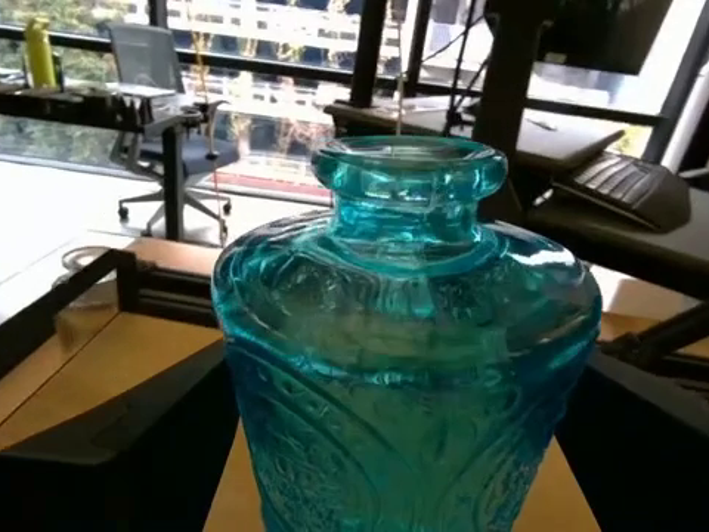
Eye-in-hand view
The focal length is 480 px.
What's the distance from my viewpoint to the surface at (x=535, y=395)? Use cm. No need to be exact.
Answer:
8 cm from the camera.
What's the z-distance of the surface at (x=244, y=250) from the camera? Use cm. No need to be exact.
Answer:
I'd estimate 9 cm.
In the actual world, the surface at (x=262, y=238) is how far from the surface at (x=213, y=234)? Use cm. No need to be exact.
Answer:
approx 253 cm
